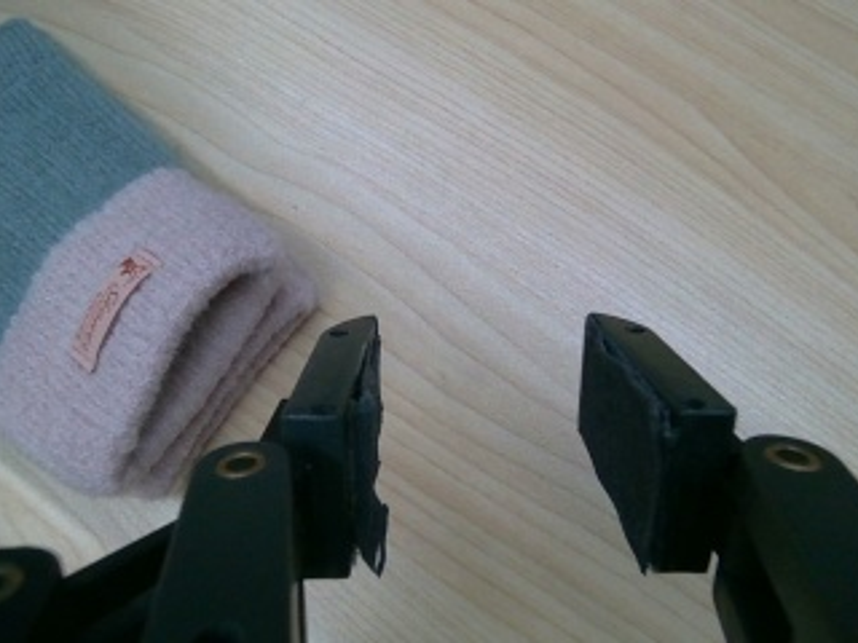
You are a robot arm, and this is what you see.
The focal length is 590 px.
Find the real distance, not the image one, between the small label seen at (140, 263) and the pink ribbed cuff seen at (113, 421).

Just about 3.9 centimetres.

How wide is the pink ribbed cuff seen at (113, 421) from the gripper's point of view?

That'd be about 7.7 centimetres.

